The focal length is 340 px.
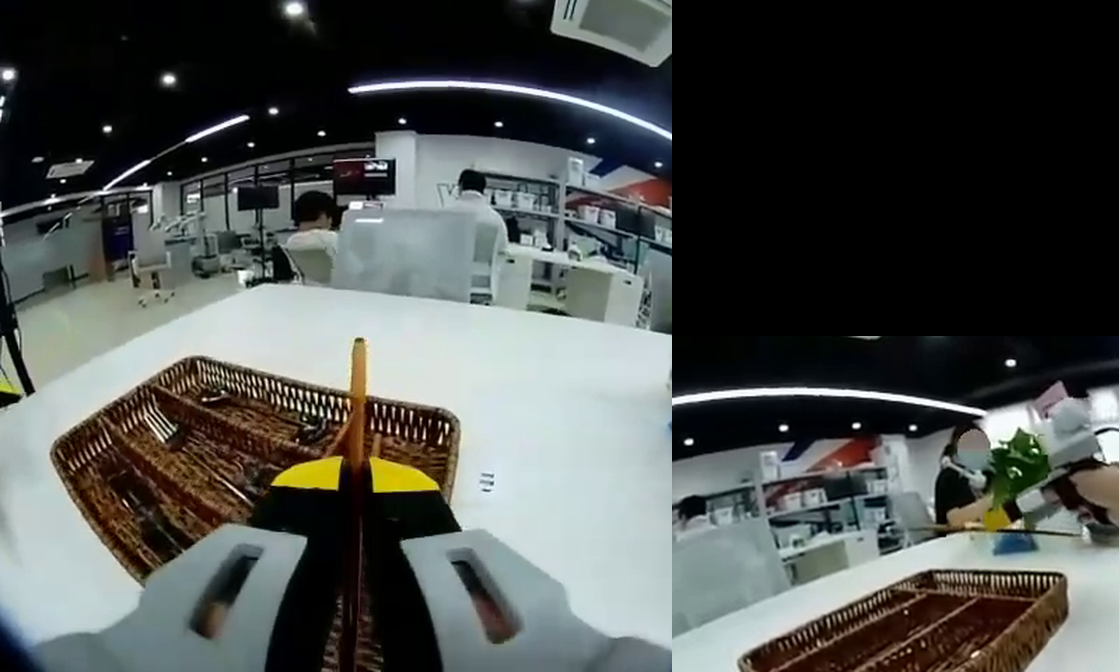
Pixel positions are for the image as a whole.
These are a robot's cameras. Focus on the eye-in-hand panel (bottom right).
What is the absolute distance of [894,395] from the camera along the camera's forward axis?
14.651ft

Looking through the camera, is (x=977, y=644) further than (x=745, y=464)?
No

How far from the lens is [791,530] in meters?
3.61

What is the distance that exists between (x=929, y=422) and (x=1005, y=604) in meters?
5.67

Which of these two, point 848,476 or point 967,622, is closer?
point 967,622

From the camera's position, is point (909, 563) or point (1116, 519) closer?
point (1116, 519)

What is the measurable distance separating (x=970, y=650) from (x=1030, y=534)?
0.57m

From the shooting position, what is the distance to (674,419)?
354.4 centimetres

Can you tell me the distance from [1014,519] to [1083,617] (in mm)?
151

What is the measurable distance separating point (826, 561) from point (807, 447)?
2912 millimetres

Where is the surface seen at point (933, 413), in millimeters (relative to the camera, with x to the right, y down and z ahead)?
(599, -1606, 5668)

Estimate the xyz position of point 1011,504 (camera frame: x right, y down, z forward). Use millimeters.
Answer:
(136, -2, 379)

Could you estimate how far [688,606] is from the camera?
807 millimetres

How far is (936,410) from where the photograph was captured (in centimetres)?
559.0

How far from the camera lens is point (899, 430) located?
5917 millimetres

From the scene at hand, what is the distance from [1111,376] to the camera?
385.3 cm

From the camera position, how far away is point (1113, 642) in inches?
10.49
